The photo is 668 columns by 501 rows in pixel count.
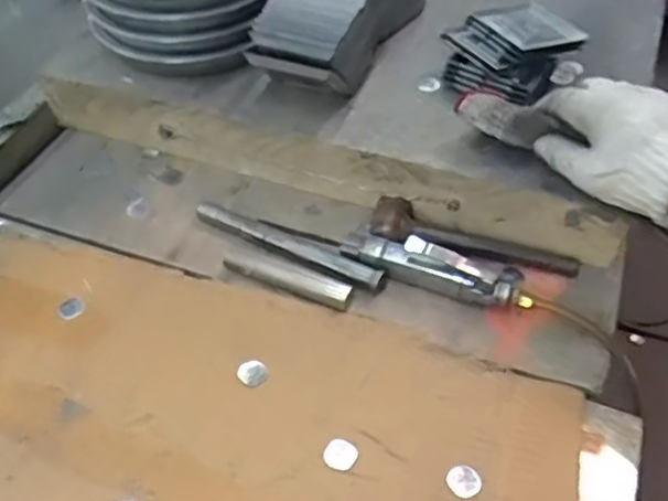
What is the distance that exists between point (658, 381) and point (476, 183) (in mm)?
903

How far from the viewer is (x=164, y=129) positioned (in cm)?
72.3

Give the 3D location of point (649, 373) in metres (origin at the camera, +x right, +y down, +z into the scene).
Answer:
(0.604, 0.235, 1.329)

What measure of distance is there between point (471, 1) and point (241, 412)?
0.58 metres

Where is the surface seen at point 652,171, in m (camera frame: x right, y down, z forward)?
(0.218, -0.054, 0.477)

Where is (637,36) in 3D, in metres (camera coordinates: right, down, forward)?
(0.347, -0.244, 0.794)

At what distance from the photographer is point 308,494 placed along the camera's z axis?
49.7 cm

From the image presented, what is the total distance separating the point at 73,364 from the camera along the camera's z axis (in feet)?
1.88

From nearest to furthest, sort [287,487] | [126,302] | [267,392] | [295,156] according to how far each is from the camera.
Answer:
1. [287,487]
2. [267,392]
3. [126,302]
4. [295,156]

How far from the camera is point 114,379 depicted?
1.850 feet

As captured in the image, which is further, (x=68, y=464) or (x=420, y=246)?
(x=420, y=246)

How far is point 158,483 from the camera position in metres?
0.50

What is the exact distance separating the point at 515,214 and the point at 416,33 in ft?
0.87

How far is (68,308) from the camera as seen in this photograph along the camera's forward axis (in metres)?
0.61

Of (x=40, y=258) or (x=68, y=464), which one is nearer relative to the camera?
(x=68, y=464)

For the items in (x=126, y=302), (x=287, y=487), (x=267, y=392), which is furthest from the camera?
(x=126, y=302)

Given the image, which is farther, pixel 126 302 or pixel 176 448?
pixel 126 302

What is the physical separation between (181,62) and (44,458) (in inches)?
16.18

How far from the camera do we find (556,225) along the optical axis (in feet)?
2.01

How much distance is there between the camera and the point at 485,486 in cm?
49.8

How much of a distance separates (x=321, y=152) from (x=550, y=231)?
22.3cm

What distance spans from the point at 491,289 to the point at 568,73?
272mm

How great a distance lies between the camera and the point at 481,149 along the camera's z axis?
62.9 cm
